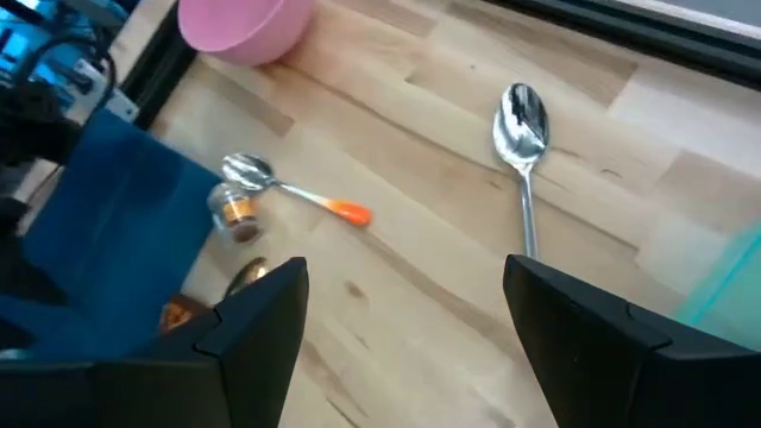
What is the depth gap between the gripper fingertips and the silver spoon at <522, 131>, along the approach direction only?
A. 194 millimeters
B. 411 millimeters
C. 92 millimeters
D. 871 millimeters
A
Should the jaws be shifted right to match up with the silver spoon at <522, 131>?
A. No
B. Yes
B
